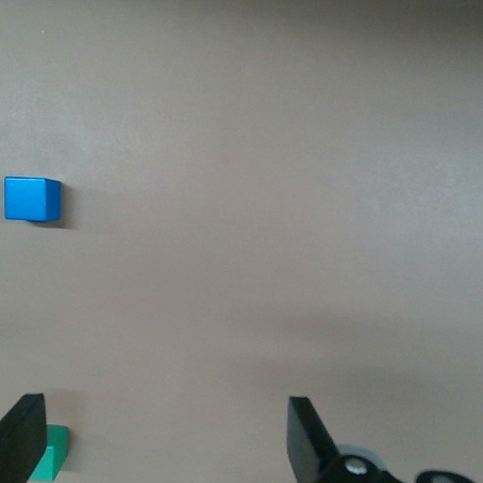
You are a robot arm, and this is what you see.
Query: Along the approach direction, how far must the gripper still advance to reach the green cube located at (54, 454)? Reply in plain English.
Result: The remaining forward travel before the fingers are even with the green cube located at (54, 454) is 332 mm.
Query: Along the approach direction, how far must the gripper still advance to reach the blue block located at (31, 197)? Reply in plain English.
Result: The remaining forward travel before the fingers are even with the blue block located at (31, 197) is 332 mm.
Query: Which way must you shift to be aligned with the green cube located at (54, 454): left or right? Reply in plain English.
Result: To bring the tool in line with the green cube located at (54, 454), nudge it left.
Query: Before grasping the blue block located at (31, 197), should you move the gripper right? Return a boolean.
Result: False
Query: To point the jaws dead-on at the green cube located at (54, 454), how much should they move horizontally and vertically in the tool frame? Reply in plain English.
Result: The alignment correction needed for the green cube located at (54, 454) in gripper coordinates is 168 mm to the left and 231 mm down.
